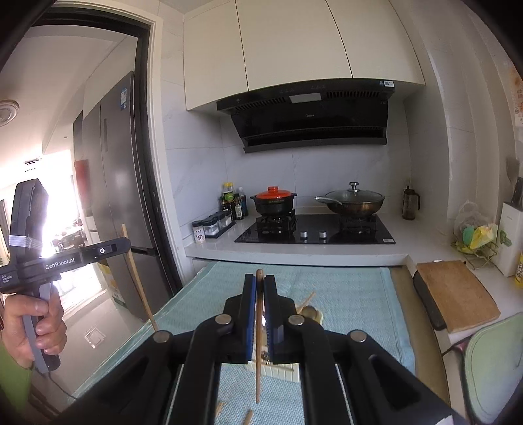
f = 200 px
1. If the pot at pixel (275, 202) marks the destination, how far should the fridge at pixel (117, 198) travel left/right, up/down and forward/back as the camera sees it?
Right by 0.960 m, down by 0.055 m and back by 0.020 m.
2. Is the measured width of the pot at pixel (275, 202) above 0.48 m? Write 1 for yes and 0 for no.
0
